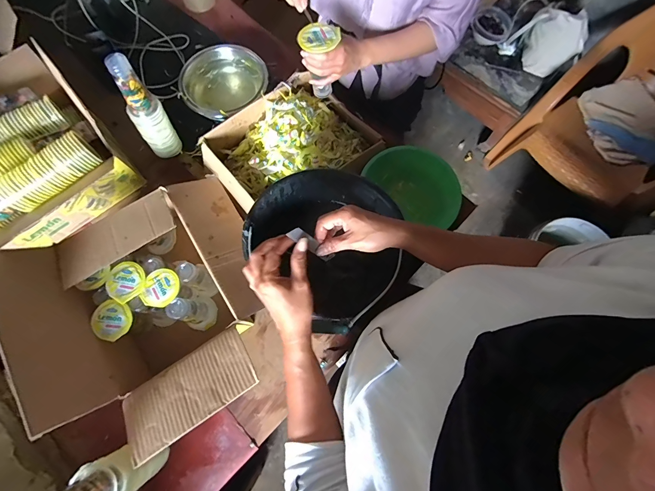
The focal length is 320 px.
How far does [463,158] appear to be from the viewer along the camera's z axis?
5.377 feet

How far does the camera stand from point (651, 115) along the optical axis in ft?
4.258

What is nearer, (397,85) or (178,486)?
(178,486)

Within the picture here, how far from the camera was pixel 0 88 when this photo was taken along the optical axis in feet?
2.333

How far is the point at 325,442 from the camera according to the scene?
37.5 centimetres

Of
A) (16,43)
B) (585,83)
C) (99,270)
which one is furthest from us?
(585,83)

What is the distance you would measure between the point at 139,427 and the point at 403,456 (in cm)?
49.0

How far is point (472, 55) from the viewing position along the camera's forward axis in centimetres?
133.1

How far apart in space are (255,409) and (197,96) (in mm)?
776

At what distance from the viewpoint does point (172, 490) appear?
2.008 feet

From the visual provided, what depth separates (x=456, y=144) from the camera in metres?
1.619

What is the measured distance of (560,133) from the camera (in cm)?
132.9

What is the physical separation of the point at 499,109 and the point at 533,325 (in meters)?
1.491

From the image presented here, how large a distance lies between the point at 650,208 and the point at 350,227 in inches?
58.96

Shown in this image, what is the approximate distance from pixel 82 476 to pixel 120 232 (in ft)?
1.319

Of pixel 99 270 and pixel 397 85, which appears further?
pixel 397 85

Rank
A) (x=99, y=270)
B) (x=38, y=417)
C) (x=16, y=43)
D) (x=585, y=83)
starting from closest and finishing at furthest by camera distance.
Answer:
(x=38, y=417)
(x=99, y=270)
(x=16, y=43)
(x=585, y=83)

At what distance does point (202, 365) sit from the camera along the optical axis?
1.818 ft

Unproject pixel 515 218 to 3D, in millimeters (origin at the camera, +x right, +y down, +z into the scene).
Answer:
(905, -131, 1516)

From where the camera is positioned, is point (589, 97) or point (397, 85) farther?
point (589, 97)

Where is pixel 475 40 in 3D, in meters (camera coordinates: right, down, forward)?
(0.646, -0.895, 1.370)

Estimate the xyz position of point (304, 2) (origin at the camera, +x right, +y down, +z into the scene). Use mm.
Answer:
(-38, -414, 536)

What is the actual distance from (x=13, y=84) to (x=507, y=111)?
1663mm
